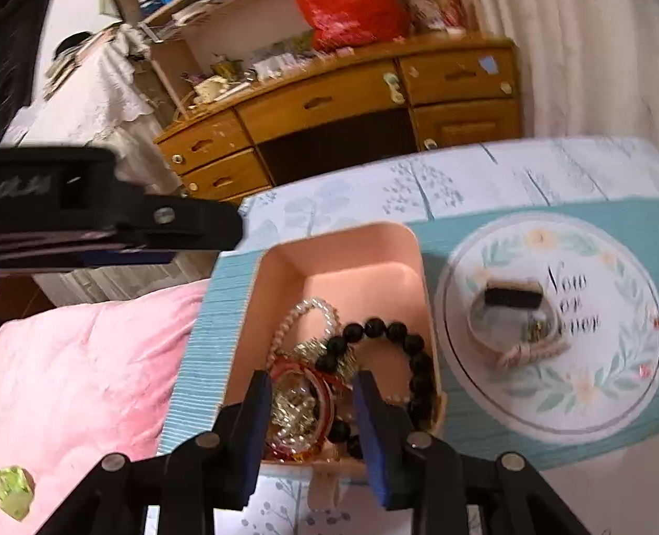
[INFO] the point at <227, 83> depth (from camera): 91.9 centimeters
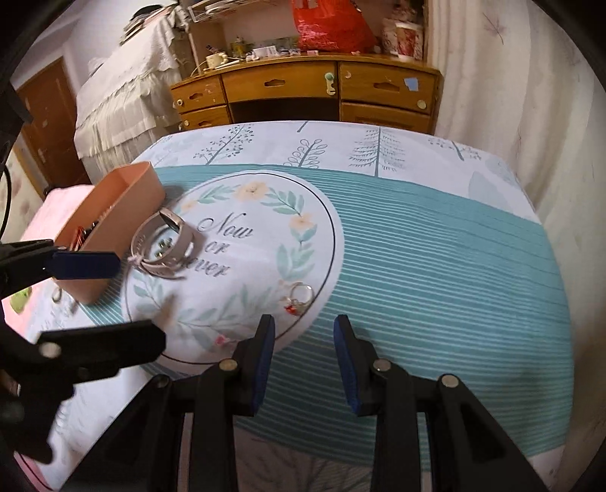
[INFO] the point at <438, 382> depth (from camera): 6.6 centimeters
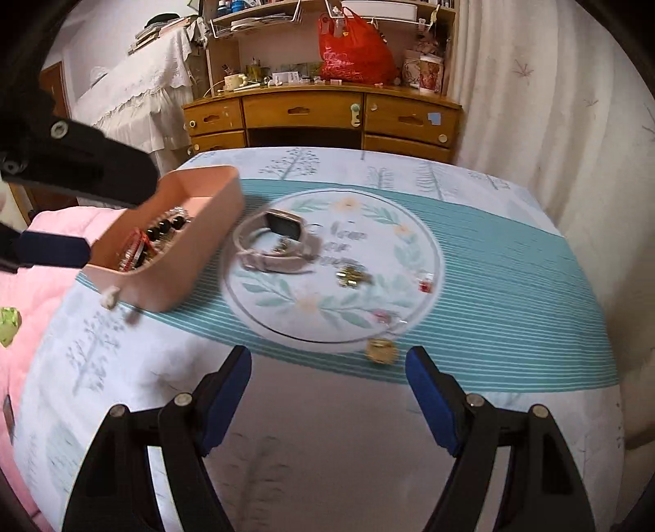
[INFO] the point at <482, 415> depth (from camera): 6.0 centimeters
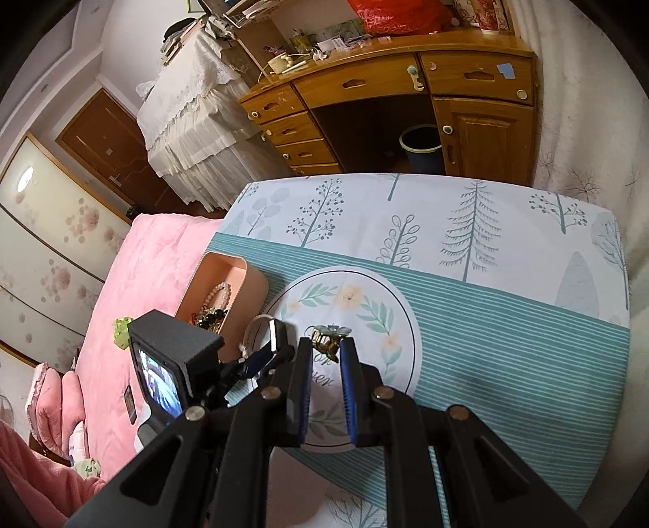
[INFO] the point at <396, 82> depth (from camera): 56.8 centimeters
